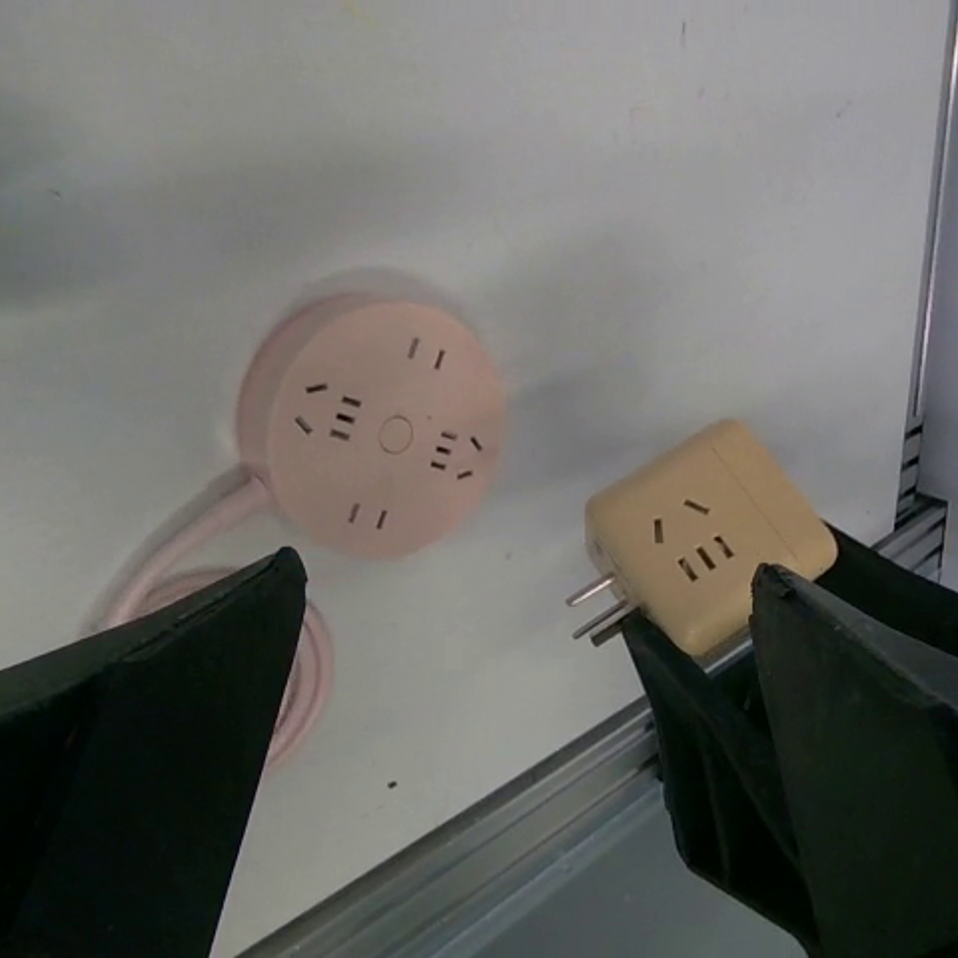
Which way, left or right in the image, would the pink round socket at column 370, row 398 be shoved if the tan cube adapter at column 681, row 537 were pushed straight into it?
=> left
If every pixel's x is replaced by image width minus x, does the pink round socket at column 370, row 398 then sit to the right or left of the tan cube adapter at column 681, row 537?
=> right
